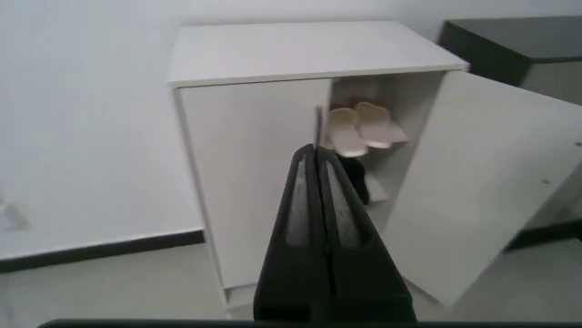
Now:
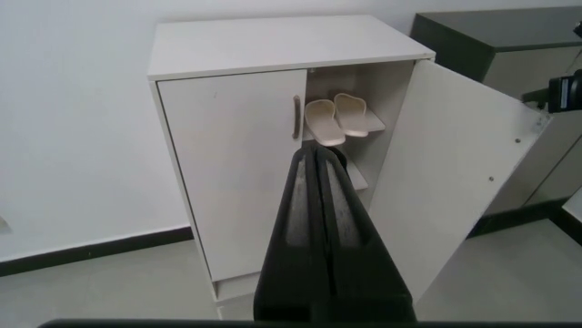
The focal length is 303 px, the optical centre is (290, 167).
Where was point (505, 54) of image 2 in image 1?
[544, 65]
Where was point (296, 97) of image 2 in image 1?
[319, 107]
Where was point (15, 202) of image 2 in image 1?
[34, 200]
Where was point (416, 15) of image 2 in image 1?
[446, 22]
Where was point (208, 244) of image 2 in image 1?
[221, 248]
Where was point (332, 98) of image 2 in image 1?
[353, 107]
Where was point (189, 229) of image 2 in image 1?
[202, 232]
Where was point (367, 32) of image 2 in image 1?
[395, 40]
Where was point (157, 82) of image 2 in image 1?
[178, 89]
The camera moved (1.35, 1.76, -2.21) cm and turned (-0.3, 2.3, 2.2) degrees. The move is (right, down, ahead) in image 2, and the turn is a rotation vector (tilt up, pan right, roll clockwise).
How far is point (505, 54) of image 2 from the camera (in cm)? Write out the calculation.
Same point in image 1: (544, 65)
Lens distortion: small
Corrected for the turn = (544, 65) rotated by (0.3, -2.3, -2.2) degrees = (520, 57)
Parallax in x = 520 - 505 = 15 px
Pixels from centre = 520 - 290 = 230 px
Depth = (focal length * move right - pixels from centre * move ahead) / parallax = (303 * 1.35 - 230 * (-2.21)) / 15 = (409.05 - (-508.3)) / 15 = 917.35 / 15 = 61.2 cm
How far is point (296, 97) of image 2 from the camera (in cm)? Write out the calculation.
Same point in image 1: (319, 107)
Lens distortion: small
Corrected for the turn = (319, 107) rotated by (0.3, -2.3, -2.2) degrees = (304, 105)
Parallax in x = 304 - 296 = 8 px, too small to triangulate
Depth by eye ~ 53.4 cm
